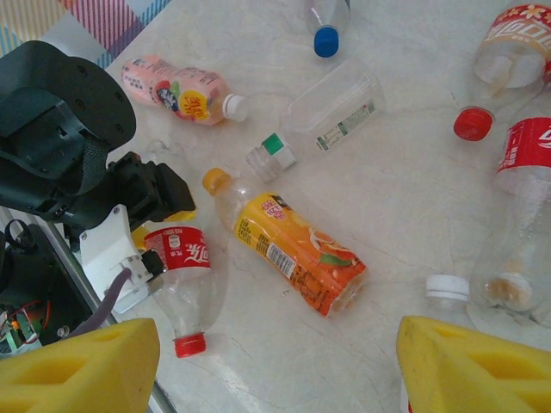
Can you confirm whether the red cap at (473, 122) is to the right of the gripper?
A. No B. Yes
B. Yes
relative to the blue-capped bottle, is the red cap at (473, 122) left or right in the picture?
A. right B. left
A. right
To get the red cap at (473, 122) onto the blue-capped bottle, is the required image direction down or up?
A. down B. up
B. up
